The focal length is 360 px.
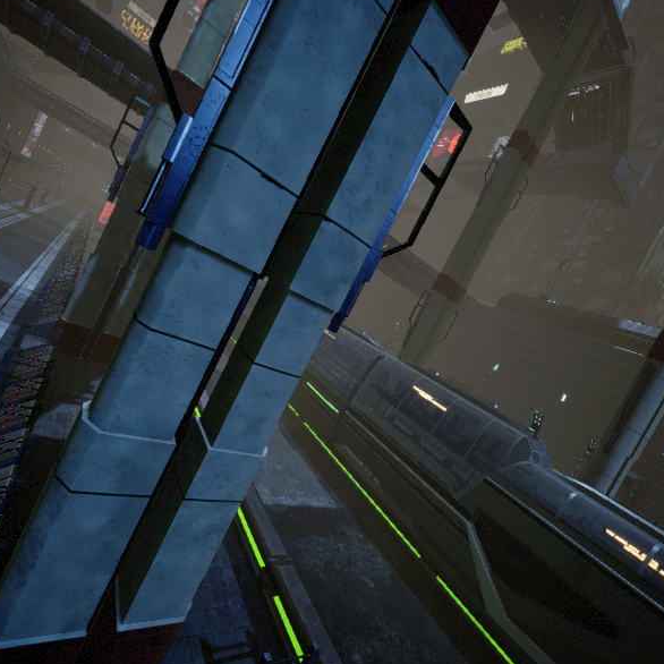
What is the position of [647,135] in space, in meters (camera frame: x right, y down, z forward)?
(32.15, -20.08, 36.96)

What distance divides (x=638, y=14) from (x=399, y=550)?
65097 millimetres

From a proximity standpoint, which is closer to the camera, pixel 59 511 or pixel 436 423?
pixel 59 511

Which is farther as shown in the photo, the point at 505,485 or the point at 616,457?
the point at 616,457

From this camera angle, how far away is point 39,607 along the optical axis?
374 cm

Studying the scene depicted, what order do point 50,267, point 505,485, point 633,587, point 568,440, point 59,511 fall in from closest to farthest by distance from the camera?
1. point 59,511
2. point 633,587
3. point 505,485
4. point 50,267
5. point 568,440

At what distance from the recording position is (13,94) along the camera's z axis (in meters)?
36.5

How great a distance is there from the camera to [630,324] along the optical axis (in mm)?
25280

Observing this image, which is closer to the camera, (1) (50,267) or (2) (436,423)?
(2) (436,423)

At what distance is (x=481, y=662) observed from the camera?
33.1ft

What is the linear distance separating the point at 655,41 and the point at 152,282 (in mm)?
62624

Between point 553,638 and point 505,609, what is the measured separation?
1151 mm

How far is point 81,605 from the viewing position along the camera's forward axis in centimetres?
397

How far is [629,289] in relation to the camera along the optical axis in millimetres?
35601

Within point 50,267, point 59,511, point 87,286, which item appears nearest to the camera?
point 59,511

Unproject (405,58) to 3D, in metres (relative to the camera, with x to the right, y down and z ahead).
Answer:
(0.78, -2.93, 3.84)

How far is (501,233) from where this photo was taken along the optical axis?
46.3m

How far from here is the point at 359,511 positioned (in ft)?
47.9

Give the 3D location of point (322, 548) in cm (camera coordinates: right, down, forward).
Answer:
(-30, 669, 1131)

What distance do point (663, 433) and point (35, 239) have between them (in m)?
44.3

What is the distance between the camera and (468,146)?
54.3 metres

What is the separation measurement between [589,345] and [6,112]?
59.6 m

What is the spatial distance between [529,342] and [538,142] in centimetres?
1489
